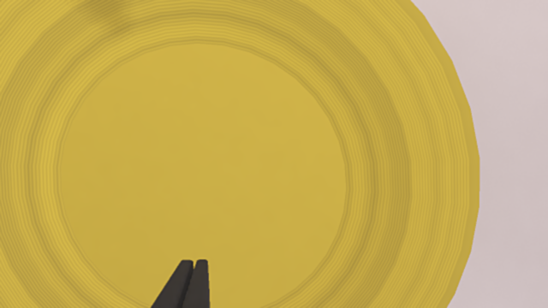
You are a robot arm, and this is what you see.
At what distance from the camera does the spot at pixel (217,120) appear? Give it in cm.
15
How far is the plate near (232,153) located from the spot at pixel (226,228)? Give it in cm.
3
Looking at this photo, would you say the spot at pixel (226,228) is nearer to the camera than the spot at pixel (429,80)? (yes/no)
no
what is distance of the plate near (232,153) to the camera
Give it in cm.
16
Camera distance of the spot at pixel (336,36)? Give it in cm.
14
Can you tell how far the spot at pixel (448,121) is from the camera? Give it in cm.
14
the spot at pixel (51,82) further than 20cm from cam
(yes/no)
no
